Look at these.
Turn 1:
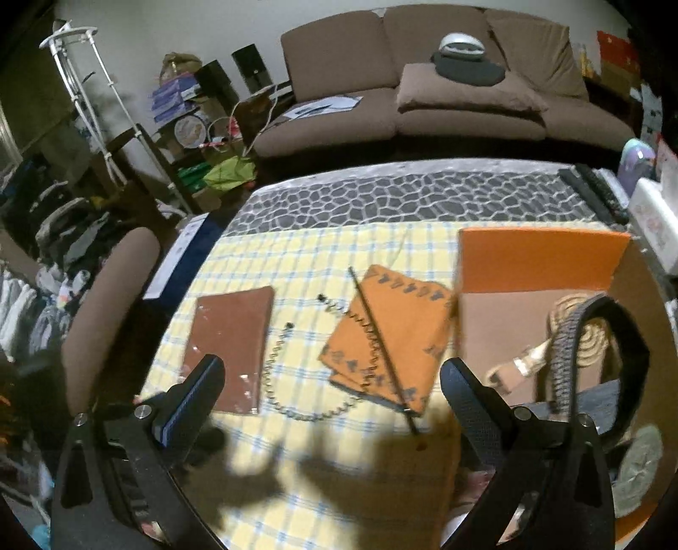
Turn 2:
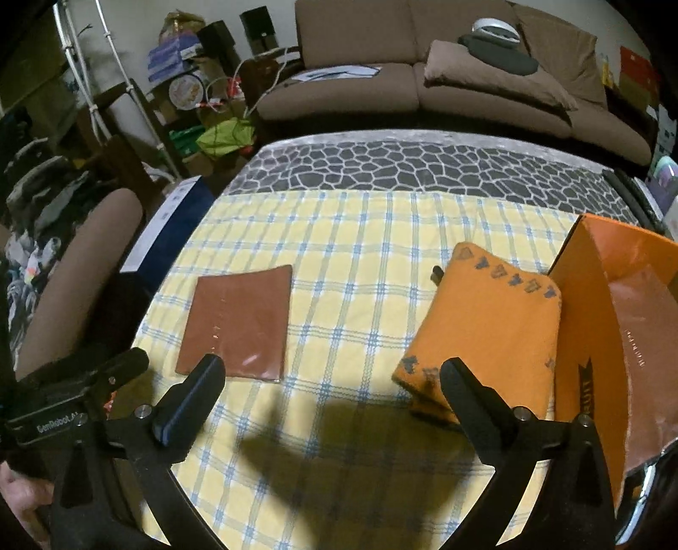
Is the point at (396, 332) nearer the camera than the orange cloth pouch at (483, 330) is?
No
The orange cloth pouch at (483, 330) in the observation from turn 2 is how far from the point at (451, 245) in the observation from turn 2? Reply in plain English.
10.6 cm or so.
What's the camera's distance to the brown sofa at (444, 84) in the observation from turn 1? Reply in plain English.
I'd estimate 63.8 cm.
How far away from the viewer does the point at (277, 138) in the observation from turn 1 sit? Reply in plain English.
I'd say 94.3 cm.
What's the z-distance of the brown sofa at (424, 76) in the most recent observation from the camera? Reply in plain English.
It's 62.4 cm away.
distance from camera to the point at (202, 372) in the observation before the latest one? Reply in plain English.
Depth: 8.8 cm.
